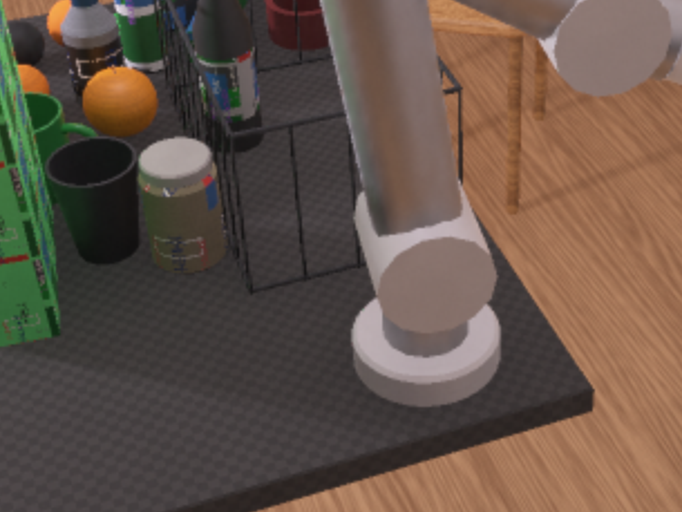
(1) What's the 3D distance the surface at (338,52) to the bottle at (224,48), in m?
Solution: 0.43 metres
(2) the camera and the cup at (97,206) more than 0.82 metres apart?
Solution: yes
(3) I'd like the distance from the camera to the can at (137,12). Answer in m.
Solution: 1.50 metres
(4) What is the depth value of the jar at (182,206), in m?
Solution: 1.20 metres
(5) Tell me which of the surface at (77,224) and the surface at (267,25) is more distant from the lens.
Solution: the surface at (267,25)
